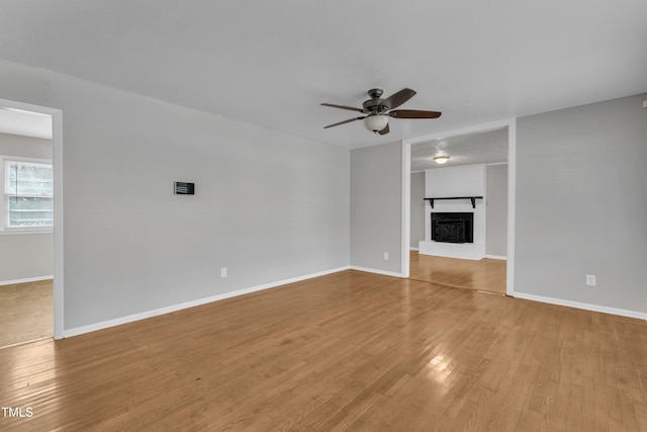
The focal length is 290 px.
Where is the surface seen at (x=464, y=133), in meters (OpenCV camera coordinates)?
(2.11, -1.24, 4.29)

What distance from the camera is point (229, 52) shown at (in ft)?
7.54

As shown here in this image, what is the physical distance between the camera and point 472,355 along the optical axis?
233cm

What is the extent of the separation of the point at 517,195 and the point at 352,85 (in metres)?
2.77

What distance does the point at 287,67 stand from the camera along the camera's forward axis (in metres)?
2.53

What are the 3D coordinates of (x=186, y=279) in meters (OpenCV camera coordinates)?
(-1.68, 0.78, 3.50)

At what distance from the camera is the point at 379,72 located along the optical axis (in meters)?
2.61

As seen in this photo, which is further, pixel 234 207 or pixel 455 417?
pixel 234 207

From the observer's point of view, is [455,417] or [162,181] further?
[162,181]

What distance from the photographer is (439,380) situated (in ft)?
6.50

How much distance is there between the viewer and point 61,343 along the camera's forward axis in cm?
256

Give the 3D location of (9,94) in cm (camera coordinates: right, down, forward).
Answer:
(-268, -104, 245)

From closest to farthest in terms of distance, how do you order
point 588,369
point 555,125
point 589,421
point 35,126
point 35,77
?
point 589,421, point 588,369, point 35,77, point 555,125, point 35,126

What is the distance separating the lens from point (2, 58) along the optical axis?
238 centimetres

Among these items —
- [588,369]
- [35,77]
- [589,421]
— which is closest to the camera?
[589,421]

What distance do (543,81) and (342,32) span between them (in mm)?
2177

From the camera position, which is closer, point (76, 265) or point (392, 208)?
point (76, 265)

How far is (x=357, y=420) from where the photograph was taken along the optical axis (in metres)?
1.61

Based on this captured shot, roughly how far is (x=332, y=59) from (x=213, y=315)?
9.55 feet

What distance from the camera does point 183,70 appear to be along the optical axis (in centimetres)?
259

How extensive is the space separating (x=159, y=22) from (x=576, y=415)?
3.58 m

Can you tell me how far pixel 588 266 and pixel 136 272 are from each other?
17.0ft

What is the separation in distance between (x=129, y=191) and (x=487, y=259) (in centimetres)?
755
